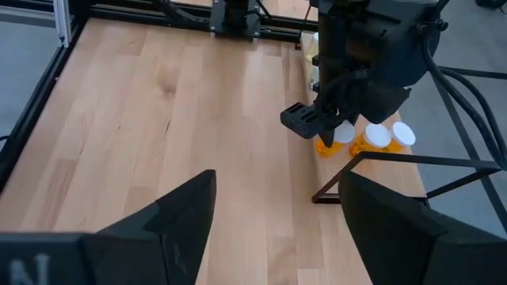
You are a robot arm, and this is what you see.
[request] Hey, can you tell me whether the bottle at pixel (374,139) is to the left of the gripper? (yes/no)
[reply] no
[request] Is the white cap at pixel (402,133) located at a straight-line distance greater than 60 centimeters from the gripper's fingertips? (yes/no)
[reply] no
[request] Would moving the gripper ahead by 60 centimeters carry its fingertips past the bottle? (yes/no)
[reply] yes
